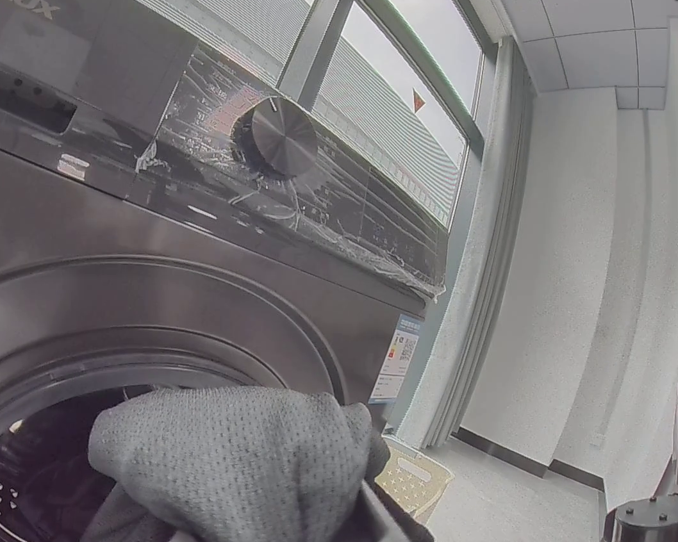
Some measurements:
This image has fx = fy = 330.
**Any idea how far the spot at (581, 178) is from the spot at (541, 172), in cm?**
Estimated: 30.5 cm.

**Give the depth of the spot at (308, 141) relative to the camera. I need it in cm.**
Depth: 23.3 cm.

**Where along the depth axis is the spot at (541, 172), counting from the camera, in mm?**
2343 mm or so.

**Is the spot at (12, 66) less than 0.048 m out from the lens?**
no

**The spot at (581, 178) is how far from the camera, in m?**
It's about 2.174 m away.

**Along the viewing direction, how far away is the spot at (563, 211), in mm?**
Roughly 2207 mm.

